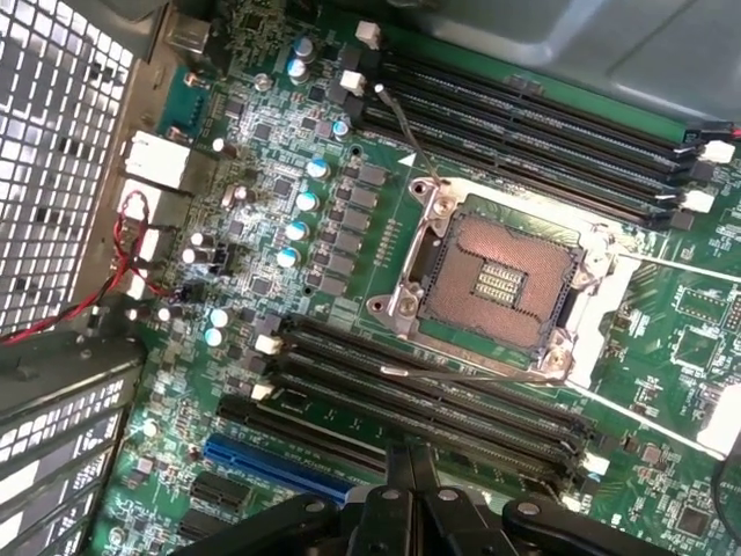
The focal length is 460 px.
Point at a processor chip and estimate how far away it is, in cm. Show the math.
Pixel: (500, 280)
Edges: (436, 262), (562, 303)
Size in the image = √((562 − 436)² + (303 − 262)²) = 133 px
Real size ≈ 5.8 cm
Distance from the camera = focal length × real size ÷ size in the image = 460 × 5.8 ÷ 133 = 20.1 cm
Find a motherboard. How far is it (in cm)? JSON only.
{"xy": [513, 300], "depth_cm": 20.4}
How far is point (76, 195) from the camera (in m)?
0.166
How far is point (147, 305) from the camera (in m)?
0.215
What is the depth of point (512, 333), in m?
0.204
